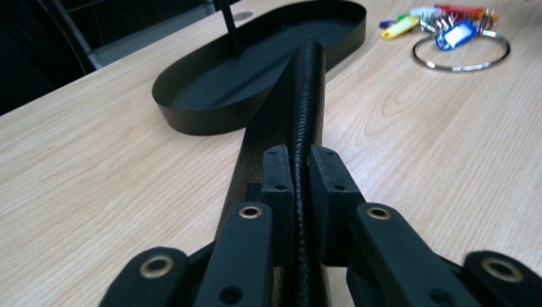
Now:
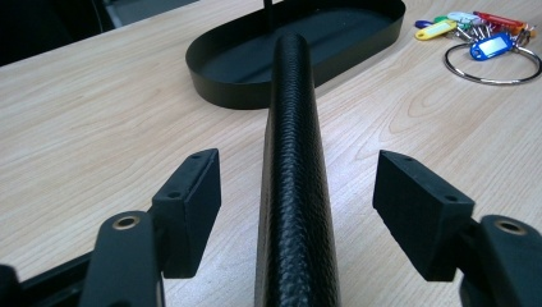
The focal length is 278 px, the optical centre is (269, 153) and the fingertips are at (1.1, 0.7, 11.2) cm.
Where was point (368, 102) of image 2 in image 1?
[341, 108]
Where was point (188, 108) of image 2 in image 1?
[160, 141]
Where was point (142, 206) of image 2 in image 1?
[114, 252]
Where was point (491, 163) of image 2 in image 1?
[474, 151]
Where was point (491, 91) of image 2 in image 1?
[463, 78]
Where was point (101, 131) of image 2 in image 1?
[72, 178]
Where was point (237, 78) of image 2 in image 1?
[208, 104]
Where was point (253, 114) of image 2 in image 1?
[226, 138]
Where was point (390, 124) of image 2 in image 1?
[365, 127]
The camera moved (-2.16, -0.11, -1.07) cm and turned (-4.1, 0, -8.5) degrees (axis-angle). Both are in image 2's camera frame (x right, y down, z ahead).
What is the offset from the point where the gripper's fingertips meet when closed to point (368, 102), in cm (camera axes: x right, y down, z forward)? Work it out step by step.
Match in image 1: (341, 108)
Lens distortion: small
With the camera's turn undone = (341, 108) rotated by (4.1, 0, 8.5) degrees = (349, 99)
Parallax in x = 349 - 368 = -19 px
Pixels from centre = 349 - 269 = 80 px
Depth = (focal length * move right - pixels from centre * move ahead) / parallax = (278 * (-2.16) - 80 * (-1.07)) / (-19) = (-600.48 - (-85.6)) / (-19) = -514.88 / (-19) = 27.1 cm
Right of the camera = (x - centre x) * depth / focal length = (368 - 269) * 27.1 / 278 = 9.7 cm
Down from the camera = (y - centre y) * depth / focal length = (102 - 153) * 27.1 / 278 = -5.0 cm
From the fingertips = (right, down, depth) - fingertips = (9.7, -5.0, 27.1) - (1.1, 0.7, 11.2) = (8.6, -5.7, 15.9) cm
Would closing now pinch that exact spot? no
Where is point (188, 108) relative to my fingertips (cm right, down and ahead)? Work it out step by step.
Match in image 1: (160, 141)
Lens distortion: small
With the camera's turn undone = (160, 141) rotated by (4.1, 0, 8.5) degrees = (164, 105)
Parallax in x = 164 - 188 = -24 px
Pixels from centre = 164 - 269 = -105 px
Depth = (focal length * move right - pixels from centre * move ahead) / parallax = (278 * (-2.16) - (-105) * (-1.07)) / (-24) = (-600.48 - 112.35) / (-24) = -712.83 / (-24) = 29.7 cm
Right of the camera = (x - centre x) * depth / focal length = (188 - 269) * 29.7 / 278 = -8.7 cm
Down from the camera = (y - centre y) * depth / focal length = (108 - 153) * 29.7 / 278 = -4.8 cm
From the fingertips = (right, down, depth) - fingertips = (-8.7, -4.8, 29.7) - (1.1, 0.7, 11.2) = (-9.8, -5.5, 18.5) cm
Would closing now pinch that exact spot? no
